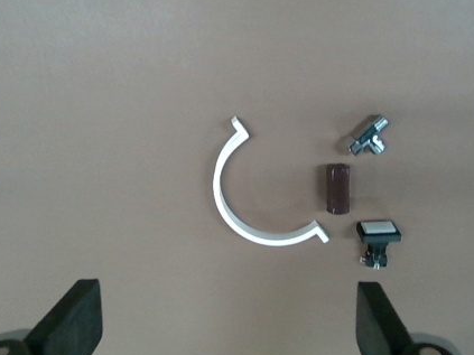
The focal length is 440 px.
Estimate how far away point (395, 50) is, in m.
0.539
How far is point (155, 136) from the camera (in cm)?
55.2
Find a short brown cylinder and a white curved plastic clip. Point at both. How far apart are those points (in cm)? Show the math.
Short brown cylinder: pixel (337, 173), depth ≈ 54.2 cm
White curved plastic clip: pixel (266, 237), depth ≈ 56.6 cm
Gap in the image plane ≈ 12.4 cm
Depth gap = 56.6 - 54.2 = 2.4 cm
Total distance = √(gap in the image plane² + depth gap²) = √(12.4² + 2.4²) = 12.6 cm
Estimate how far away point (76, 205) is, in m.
0.568
